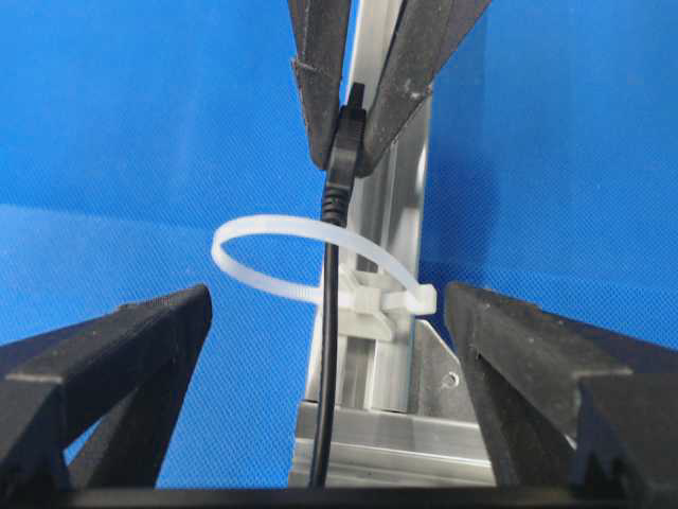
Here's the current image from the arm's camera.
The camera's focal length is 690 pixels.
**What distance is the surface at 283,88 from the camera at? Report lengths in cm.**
Approximately 27.3 cm

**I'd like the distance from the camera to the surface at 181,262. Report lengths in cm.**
Approximately 24.1 cm

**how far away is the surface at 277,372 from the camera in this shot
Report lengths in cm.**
Approximately 22.4 cm

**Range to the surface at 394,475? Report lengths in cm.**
Approximately 18.7 cm

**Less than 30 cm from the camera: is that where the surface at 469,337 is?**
Yes

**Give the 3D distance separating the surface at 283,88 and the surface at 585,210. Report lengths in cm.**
Approximately 12.4 cm

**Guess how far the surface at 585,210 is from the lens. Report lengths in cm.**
Approximately 25.0 cm

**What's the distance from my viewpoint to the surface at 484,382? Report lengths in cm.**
Approximately 13.6 cm

